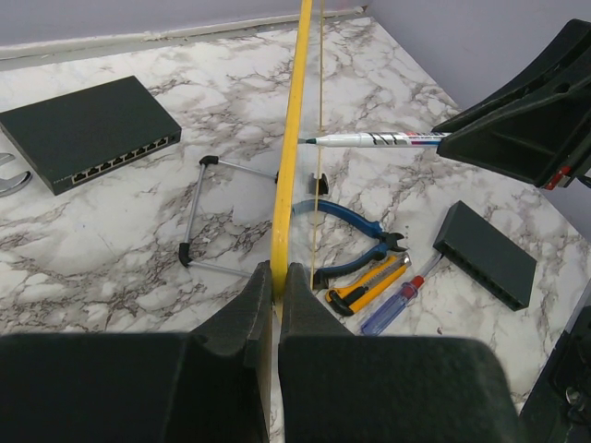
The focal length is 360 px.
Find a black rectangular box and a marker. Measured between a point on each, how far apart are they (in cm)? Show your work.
Black rectangular box: at (77, 136), depth ~ 39.5 cm
Marker: at (364, 138), depth ~ 23.1 cm
Offset across the image ~ 28.9 cm
Depth offset = 39.5 - 23.1 = 16.4 cm
Total distance = sqrt(offset across the image**2 + depth offset**2) = sqrt(28.9**2 + 16.4**2) = 33.2 cm
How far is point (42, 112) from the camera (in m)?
0.394
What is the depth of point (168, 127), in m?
0.443
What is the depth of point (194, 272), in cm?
39.0
